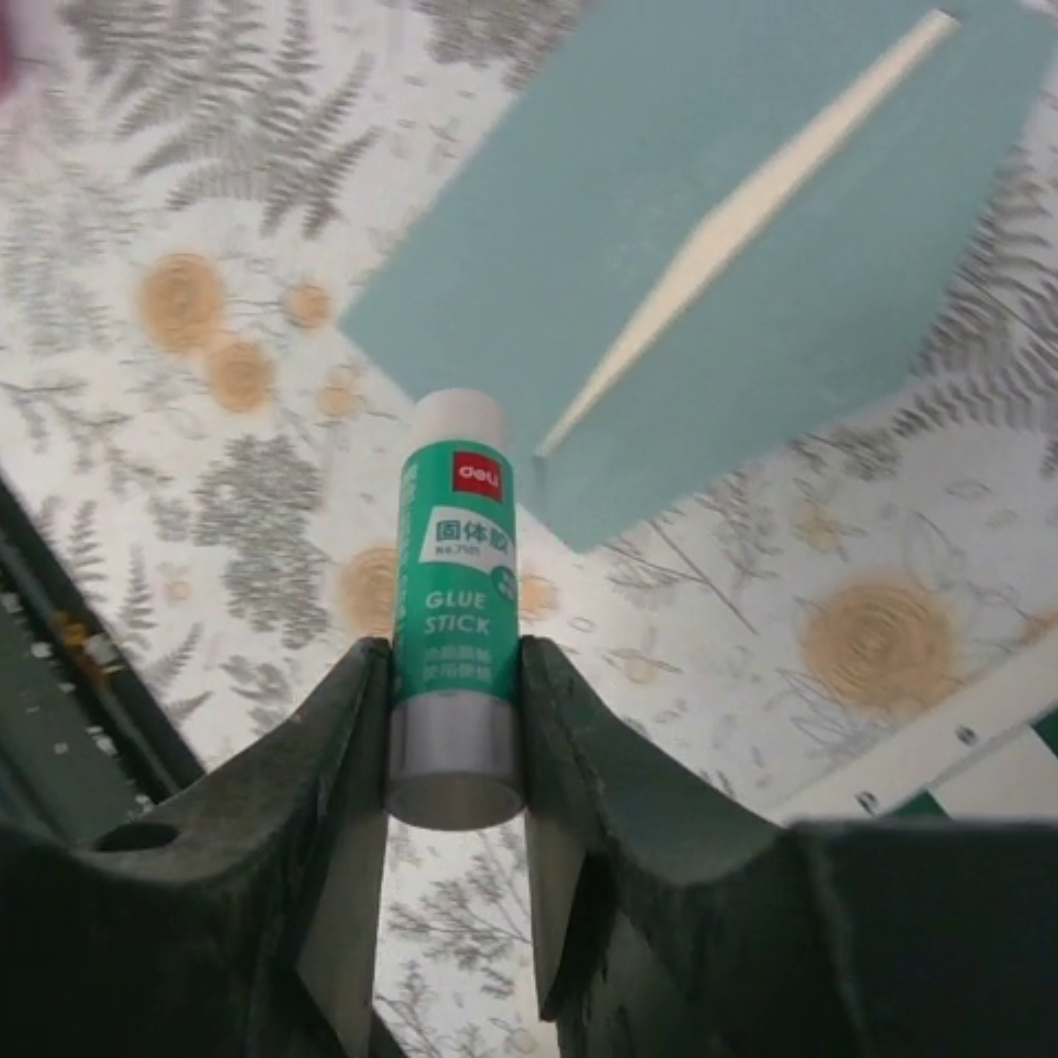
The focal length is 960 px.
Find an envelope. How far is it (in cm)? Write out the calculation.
Location: (688, 93)
Opposite edges: (545, 69), (909, 363)
Apparent size = sqrt((909 - 545)^2 + (363 - 69)^2) = 468 px
True size: about 16.0 cm
Depth = focal length * true size / apparent size = 960 * 16.0 / 468 = 32.8 cm
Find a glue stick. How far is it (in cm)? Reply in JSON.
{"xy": [455, 765], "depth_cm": 12.2}
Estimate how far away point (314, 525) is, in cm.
37.1
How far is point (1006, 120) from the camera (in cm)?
29.3
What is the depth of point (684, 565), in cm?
32.9
